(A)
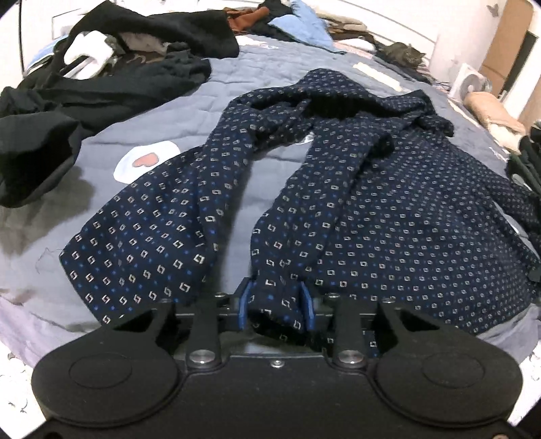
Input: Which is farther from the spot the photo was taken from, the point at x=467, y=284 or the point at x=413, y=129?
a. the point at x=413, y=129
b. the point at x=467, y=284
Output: a.
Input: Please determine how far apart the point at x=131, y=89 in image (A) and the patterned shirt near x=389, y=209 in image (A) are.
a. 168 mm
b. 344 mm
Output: b.
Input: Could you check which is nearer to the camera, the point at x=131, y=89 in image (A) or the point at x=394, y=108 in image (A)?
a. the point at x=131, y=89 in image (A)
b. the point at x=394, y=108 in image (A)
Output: a.
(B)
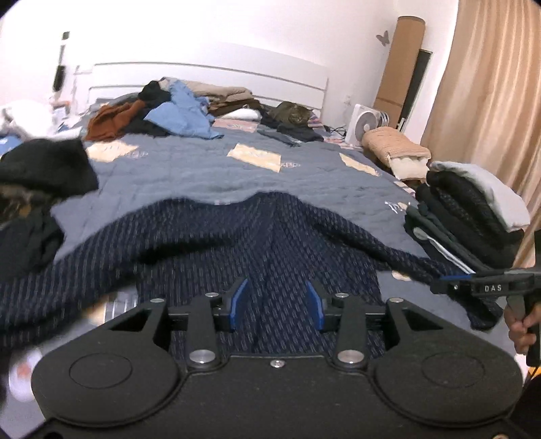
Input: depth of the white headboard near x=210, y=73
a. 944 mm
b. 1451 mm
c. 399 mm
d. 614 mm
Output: b.
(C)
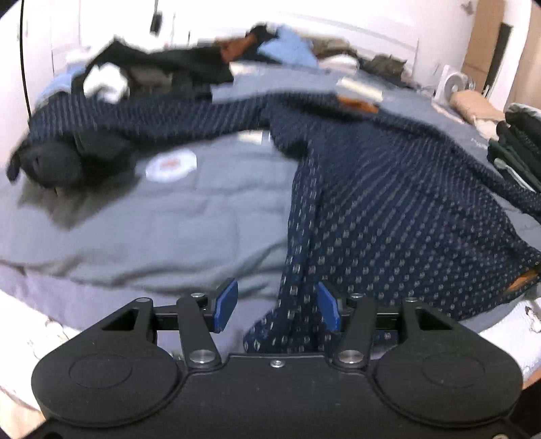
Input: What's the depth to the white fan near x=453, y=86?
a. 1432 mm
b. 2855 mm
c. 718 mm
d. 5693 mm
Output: a.
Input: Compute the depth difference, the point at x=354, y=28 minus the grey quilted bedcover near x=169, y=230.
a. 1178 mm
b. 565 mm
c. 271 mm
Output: a.
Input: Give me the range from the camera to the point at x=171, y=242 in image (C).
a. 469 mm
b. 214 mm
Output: b.
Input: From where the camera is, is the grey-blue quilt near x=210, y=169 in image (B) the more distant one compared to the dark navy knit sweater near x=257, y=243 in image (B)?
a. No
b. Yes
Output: b.
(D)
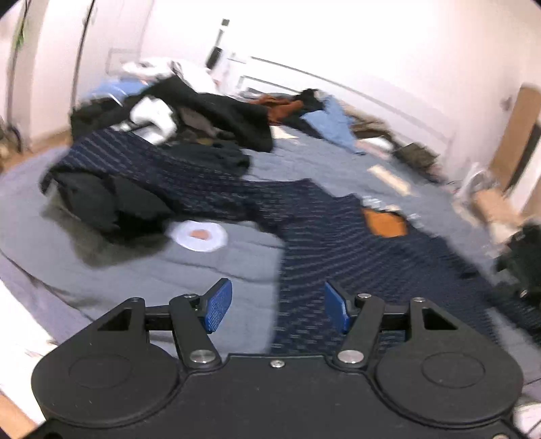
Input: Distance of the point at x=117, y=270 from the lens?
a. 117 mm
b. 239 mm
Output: b.
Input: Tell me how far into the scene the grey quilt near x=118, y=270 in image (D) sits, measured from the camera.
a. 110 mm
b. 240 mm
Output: b.
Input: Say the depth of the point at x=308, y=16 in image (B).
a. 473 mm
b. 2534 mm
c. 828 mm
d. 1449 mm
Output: d.
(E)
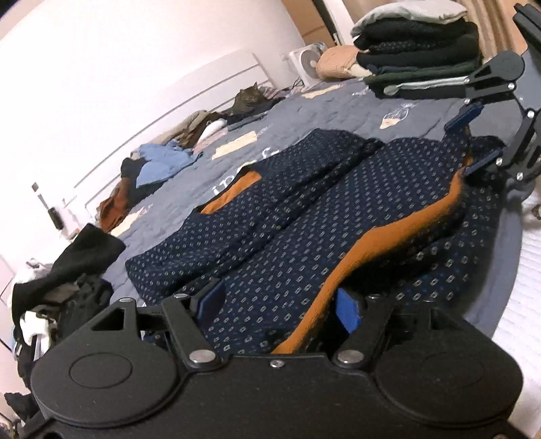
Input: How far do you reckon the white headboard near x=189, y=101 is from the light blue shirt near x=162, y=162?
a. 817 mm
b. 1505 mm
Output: a.
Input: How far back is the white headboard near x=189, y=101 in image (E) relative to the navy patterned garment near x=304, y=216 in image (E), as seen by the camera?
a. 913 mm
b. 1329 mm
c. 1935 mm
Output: b.
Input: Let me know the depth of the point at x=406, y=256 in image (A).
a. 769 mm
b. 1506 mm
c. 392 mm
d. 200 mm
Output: d.
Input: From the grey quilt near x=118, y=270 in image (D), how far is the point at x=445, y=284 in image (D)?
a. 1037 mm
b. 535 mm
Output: b.
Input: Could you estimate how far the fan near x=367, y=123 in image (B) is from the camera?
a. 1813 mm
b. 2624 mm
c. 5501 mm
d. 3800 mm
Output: a.
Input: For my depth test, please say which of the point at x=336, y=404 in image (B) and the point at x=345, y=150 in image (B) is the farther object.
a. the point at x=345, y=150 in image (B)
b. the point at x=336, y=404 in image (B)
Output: a.
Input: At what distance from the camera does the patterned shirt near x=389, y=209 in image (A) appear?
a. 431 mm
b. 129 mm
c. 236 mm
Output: c.
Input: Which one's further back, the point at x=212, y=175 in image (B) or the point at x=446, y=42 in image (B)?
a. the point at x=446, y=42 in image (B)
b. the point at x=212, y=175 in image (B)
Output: a.
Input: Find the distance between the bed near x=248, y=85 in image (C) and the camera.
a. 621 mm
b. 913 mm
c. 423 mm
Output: a.
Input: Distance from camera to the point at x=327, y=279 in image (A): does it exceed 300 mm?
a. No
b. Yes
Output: a.
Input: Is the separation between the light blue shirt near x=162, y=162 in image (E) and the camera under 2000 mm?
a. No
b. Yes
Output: b.
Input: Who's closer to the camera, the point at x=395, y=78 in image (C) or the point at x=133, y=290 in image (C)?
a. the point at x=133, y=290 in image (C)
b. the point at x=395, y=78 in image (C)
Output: a.
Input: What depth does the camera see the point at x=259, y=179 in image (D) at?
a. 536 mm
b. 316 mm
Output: a.
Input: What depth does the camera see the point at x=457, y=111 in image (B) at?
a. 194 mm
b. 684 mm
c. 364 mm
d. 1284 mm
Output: d.
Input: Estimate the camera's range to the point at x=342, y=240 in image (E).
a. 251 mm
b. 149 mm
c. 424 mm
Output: a.
